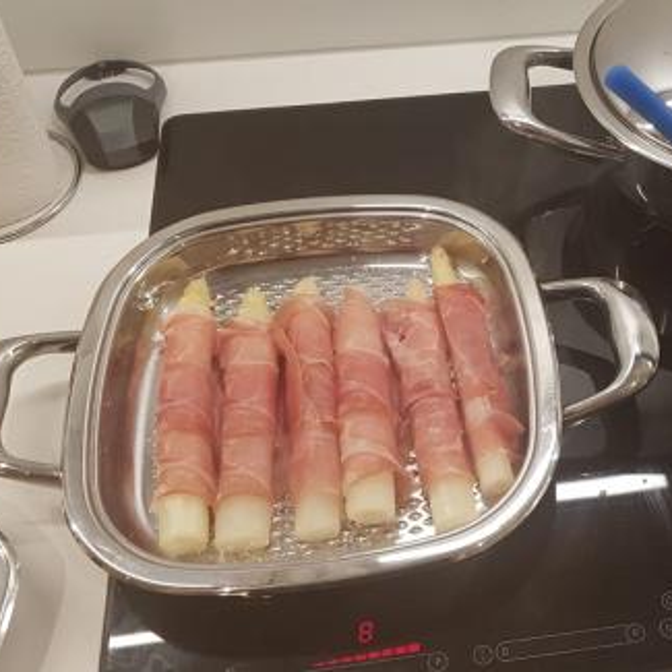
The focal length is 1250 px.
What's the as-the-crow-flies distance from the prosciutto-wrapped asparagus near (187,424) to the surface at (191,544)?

2.6 inches

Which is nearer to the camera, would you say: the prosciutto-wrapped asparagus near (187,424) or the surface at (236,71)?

the prosciutto-wrapped asparagus near (187,424)

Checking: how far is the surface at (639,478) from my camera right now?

26.9 inches

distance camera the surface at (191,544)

25.0 inches

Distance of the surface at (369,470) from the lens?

25.7 inches

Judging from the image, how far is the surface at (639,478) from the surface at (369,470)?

5.8 inches

